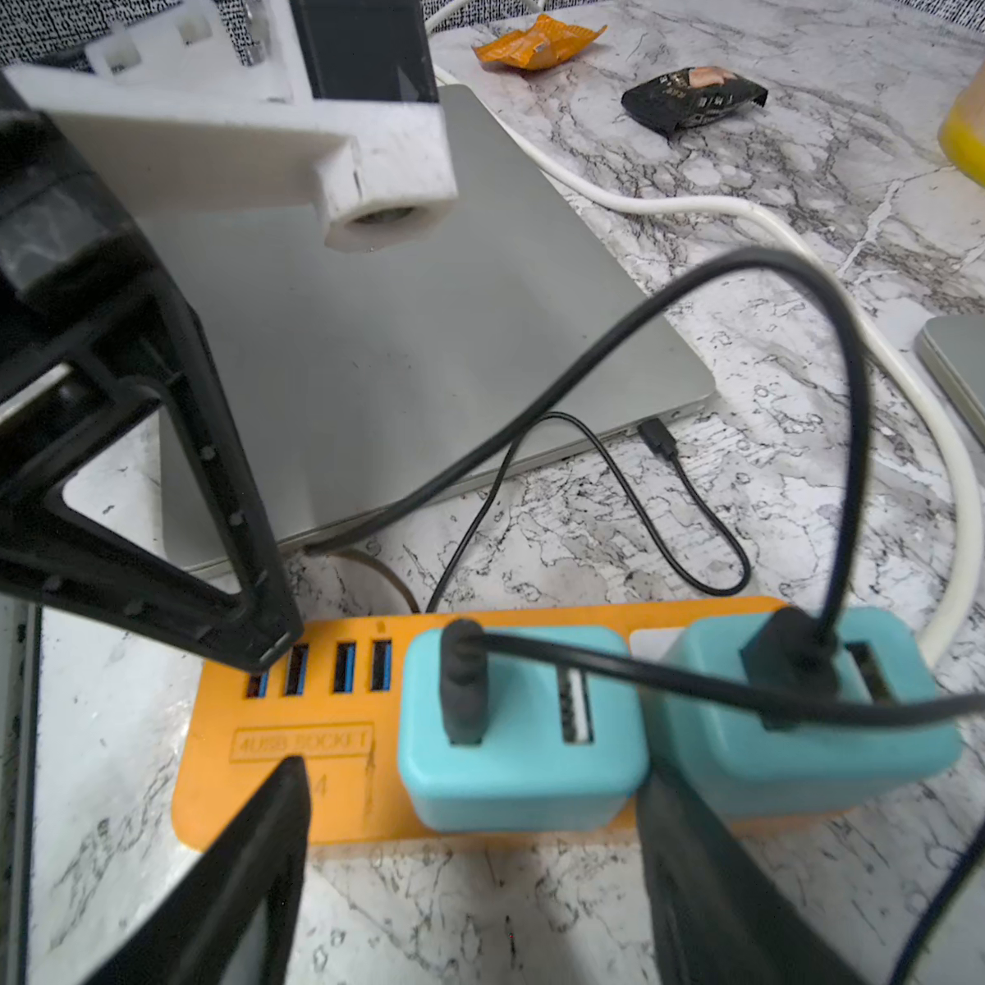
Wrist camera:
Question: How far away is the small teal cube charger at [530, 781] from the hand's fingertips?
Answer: I estimate 0.5 in.

